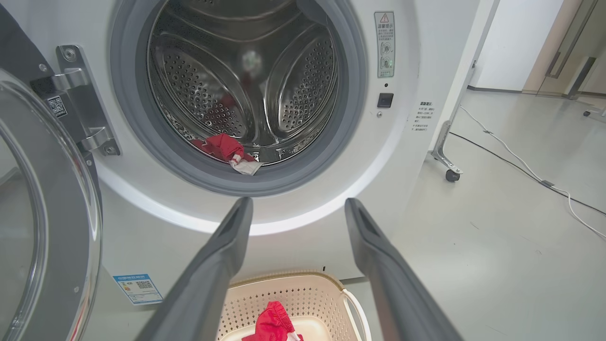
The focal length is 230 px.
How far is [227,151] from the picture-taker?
15.77 inches

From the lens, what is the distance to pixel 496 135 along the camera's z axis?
1532 mm

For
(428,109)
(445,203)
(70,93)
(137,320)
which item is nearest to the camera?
(70,93)

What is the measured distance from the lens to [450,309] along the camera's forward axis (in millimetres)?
531

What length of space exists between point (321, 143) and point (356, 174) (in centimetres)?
8.3

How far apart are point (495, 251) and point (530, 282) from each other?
11.2cm

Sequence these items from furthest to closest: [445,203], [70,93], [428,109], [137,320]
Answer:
[445,203], [137,320], [428,109], [70,93]

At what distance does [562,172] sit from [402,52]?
5.066 ft

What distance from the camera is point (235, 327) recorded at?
17.03 inches

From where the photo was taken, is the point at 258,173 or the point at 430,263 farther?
the point at 430,263

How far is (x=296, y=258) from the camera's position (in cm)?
46.7

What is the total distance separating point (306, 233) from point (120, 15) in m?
0.396

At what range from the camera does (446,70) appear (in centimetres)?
30.2

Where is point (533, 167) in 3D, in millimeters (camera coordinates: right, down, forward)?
(1220, 1, 1192)

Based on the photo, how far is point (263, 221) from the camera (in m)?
0.416

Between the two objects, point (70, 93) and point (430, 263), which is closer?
point (70, 93)

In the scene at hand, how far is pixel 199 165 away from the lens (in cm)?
35.5

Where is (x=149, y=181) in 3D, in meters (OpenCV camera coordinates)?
(-0.229, 0.022, 0.339)

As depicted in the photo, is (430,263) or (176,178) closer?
(176,178)

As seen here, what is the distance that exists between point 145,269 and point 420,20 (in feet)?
1.891

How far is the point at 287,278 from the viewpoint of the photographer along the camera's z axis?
0.431m

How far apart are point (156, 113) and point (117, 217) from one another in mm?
172

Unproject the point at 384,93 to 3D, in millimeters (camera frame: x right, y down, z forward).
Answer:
(113, -104, 325)
